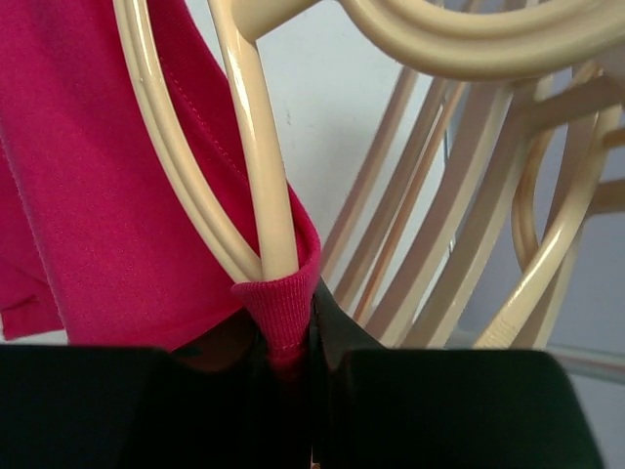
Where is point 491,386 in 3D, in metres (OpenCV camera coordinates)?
(0.015, 0.012, 0.032)

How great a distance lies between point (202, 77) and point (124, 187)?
56 mm

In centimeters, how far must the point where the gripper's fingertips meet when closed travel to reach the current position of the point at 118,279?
7.2

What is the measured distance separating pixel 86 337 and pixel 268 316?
0.101m

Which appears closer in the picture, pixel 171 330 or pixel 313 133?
pixel 171 330

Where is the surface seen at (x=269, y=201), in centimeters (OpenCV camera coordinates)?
(-1.1, -0.9, 9.3)

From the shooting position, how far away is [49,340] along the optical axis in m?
0.380

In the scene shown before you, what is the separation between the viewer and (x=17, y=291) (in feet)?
1.206

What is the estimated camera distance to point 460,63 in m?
0.070

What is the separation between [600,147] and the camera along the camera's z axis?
0.166 metres

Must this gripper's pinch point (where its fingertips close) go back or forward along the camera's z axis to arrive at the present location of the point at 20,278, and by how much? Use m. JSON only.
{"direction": "forward", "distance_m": 0.221}

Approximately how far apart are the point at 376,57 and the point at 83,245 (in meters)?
0.564

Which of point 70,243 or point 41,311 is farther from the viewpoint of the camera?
point 41,311

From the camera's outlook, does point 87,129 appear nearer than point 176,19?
No

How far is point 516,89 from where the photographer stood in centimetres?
17.5

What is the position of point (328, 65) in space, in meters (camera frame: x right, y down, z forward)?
(0.023, -0.256, 0.559)

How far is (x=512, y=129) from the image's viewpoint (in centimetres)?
18.1

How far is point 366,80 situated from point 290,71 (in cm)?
12.5

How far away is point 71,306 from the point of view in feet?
0.495

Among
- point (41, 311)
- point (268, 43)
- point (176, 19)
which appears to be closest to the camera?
point (176, 19)

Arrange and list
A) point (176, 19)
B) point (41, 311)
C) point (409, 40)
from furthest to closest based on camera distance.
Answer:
point (41, 311) > point (176, 19) > point (409, 40)

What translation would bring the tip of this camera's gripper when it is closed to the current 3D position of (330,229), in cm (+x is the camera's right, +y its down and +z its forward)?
(3.1, -3.2, 39.0)

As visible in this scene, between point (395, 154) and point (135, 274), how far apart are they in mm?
507

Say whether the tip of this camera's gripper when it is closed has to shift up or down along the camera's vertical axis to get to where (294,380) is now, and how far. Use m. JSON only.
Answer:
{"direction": "down", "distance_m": 0.017}

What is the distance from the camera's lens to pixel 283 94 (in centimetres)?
52.6

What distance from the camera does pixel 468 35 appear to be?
68mm

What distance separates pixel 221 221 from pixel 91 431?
7.6 centimetres
